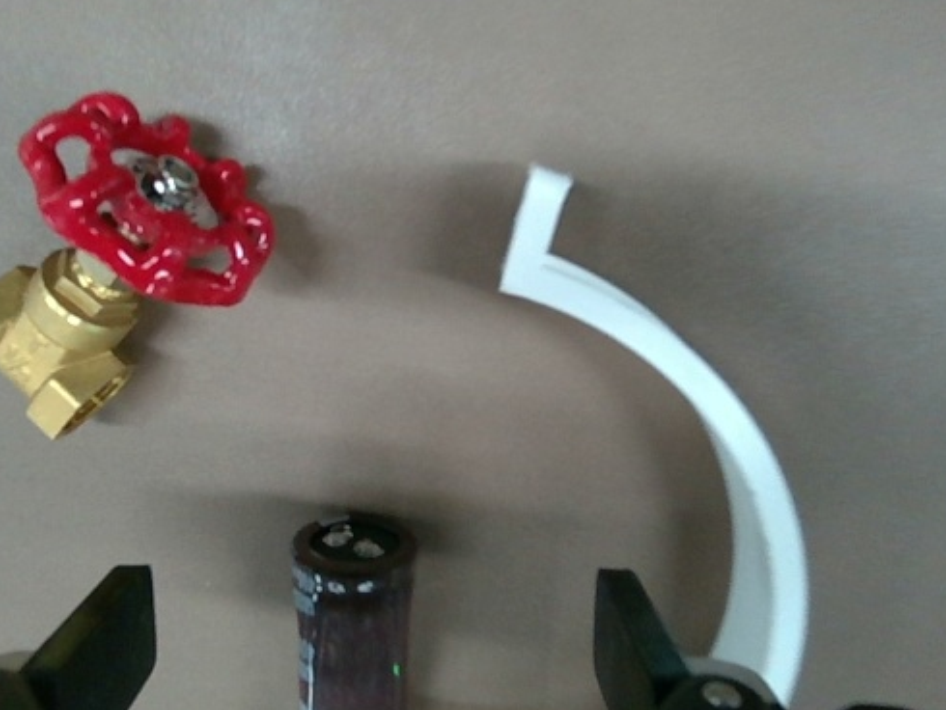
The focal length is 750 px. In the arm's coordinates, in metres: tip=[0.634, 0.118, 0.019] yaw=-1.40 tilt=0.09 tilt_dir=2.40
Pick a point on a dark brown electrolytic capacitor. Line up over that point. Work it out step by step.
Dark brown electrolytic capacitor: at (354, 647)
Where the gripper would land: (376, 602)
Offset right in the image ≈ -0.005 m
Offset up in the image ≈ -0.012 m
Image right, in the arm's axes = (cos(yaw), sin(yaw)) = (cos(-1.40), sin(-1.40)) = (0.170, -0.985)
Image up, in the arm's axes = (-sin(yaw), cos(yaw)) = (0.985, 0.170)
Move = offset right × image right + offset up × image up = -0.005 × (0.170, -0.985) + (-0.012) × (0.985, 0.170) = (-0.013, 0.003) m
New position = tip + move = (0.634, 0.118) + (-0.013, 0.003) = (0.621, 0.121) m
Distance to move = √((-0.013)² + 0.003²) = 0.013 m
Lined up before moving (within 0.02 m)? 0.013 < 0.02, so yes
